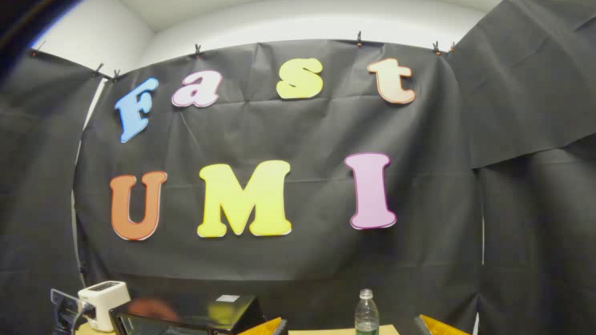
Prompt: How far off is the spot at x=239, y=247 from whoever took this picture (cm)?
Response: 88.2 cm

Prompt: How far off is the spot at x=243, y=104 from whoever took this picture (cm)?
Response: 105.7 cm

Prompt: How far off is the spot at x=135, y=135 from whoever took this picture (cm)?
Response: 96.8 cm

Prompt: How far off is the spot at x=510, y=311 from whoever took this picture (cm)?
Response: 50.4 cm

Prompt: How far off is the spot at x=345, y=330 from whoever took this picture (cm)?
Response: 66.1 cm

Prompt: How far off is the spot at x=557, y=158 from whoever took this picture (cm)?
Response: 43.2 cm

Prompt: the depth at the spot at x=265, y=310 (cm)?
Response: 79.9 cm

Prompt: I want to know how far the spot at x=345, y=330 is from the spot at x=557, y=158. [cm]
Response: 89.4 cm

